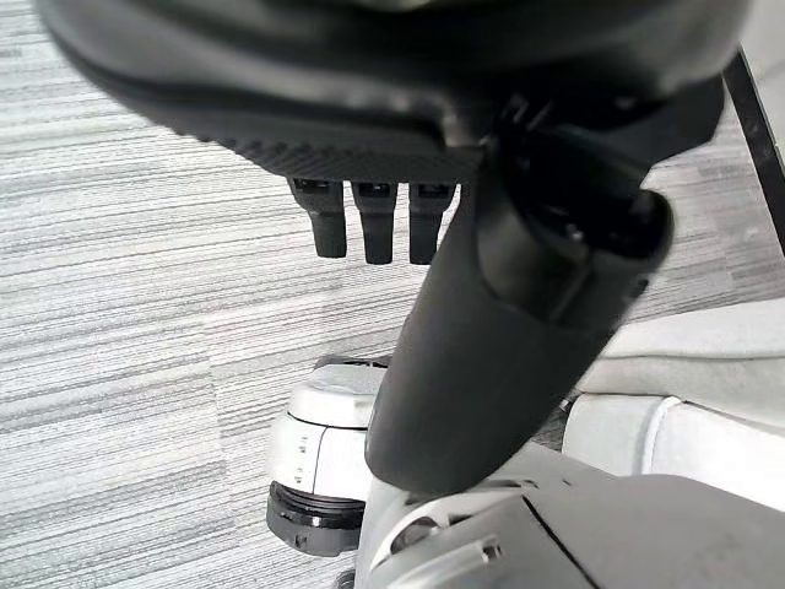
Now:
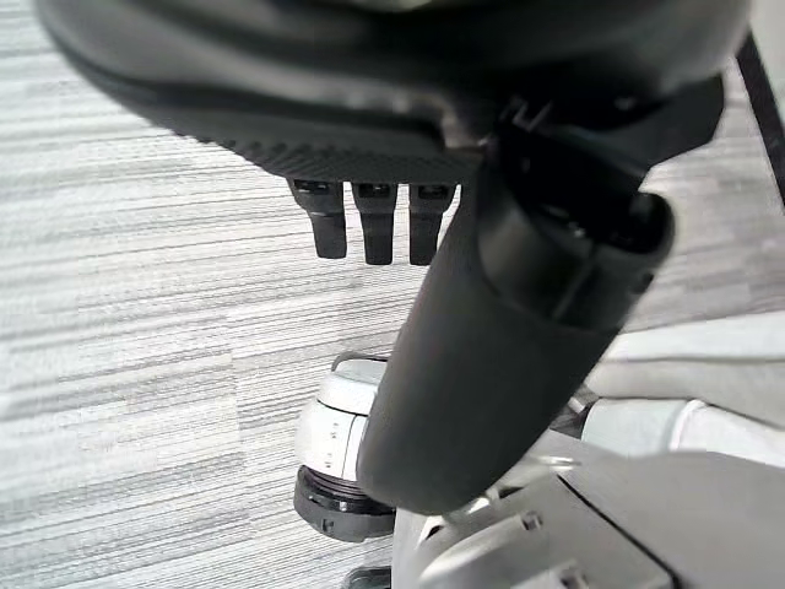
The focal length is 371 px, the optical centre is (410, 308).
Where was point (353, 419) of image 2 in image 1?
[324, 431]
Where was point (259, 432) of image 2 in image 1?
[241, 440]
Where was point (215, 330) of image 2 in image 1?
[192, 338]
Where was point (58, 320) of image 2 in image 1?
[29, 333]
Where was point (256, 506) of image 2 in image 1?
[241, 513]
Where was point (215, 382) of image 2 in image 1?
[193, 390]
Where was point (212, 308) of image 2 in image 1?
[188, 315]
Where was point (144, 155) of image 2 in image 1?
[111, 159]
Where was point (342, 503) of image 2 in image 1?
[315, 518]
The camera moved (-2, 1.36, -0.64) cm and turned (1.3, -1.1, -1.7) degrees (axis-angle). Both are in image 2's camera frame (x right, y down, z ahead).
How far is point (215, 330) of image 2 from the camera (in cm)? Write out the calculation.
In image 1: (192, 338)
Lens distortion: small
Corrected for the turn = (192, 338) rotated by (-1.3, 1.1, 1.7) degrees = (200, 340)
Disparity in x = 200 - 215 = -15 px
Pixels from centre = 200 - 410 = -210 px
Depth = (focal length × move right - pixels from centre × move ahead) / disparity = (371 × (-2) - (-210) × (-0.64)) / (-15) = (-742 - 134.4) / (-15) = -876.4 / (-15) = 58.4 cm
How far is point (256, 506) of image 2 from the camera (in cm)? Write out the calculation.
In image 1: (241, 513)
Lens distortion: small
Corrected for the turn = (241, 513) rotated by (-1.3, 1.1, 1.7) degrees = (241, 517)
Disparity in x = 241 - 256 = -15 px
Pixels from centre = 241 - 410 = -169 px
Depth = (focal length × move right - pixels from centre × move ahead) / disparity = (371 × (-2) - (-169) × (-0.64)) / (-15) = (-742 - 108.16) / (-15) = -850.16 / (-15) = 56.7 cm
